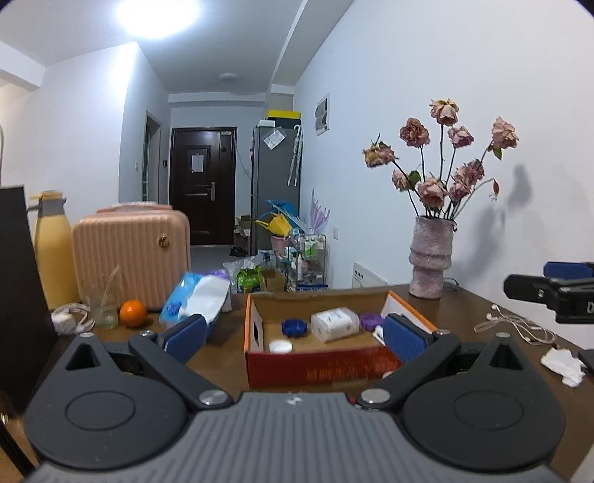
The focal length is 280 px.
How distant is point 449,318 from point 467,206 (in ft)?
1.43

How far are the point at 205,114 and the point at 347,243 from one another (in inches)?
150.64

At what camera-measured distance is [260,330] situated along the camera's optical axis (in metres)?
0.53

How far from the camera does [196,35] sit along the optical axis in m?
2.16

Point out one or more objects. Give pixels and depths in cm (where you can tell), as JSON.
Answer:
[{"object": "crumpled white tissue", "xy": [564, 364]}, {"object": "brown worktop", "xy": [219, 353], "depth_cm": 47.3}, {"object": "blue cap", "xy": [295, 327], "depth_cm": 55.9}]

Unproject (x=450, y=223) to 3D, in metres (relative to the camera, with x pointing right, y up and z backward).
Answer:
(0.438, 0.070, -0.702)

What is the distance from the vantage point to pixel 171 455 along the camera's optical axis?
0.122 ft

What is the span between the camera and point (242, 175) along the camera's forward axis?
4.68 metres

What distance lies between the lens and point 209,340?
51.7 centimetres

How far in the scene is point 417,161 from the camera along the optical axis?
1103mm

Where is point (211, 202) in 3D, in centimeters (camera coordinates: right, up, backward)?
(-148.4, 79.8, -466.0)

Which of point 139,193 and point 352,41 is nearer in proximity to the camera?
point 352,41

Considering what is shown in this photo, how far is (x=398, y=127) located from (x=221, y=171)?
389.2 cm

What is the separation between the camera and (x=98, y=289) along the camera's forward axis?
51.0 cm

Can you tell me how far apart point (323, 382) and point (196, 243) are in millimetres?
4719

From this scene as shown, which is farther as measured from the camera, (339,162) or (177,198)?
(177,198)

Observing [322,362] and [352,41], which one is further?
[352,41]

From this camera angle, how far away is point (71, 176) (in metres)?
2.12
